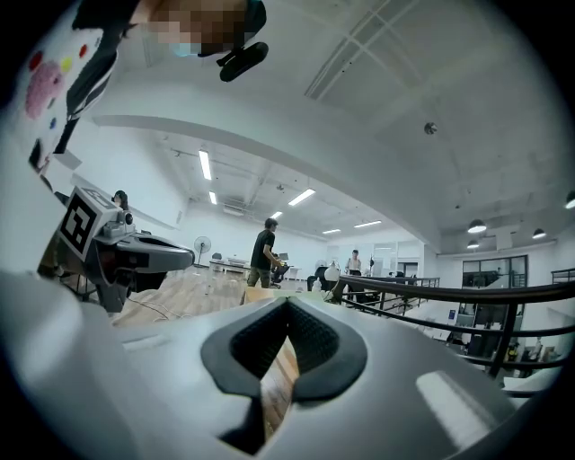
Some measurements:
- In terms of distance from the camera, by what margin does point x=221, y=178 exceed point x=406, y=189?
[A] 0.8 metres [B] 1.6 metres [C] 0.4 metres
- [B]
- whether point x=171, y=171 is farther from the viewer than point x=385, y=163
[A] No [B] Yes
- [B]
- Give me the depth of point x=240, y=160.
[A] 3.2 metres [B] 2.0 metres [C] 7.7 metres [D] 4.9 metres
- [A]
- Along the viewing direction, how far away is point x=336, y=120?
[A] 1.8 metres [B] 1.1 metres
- [A]
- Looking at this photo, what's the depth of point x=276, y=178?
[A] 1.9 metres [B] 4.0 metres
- [B]
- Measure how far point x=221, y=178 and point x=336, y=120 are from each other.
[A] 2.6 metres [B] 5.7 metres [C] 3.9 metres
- [C]
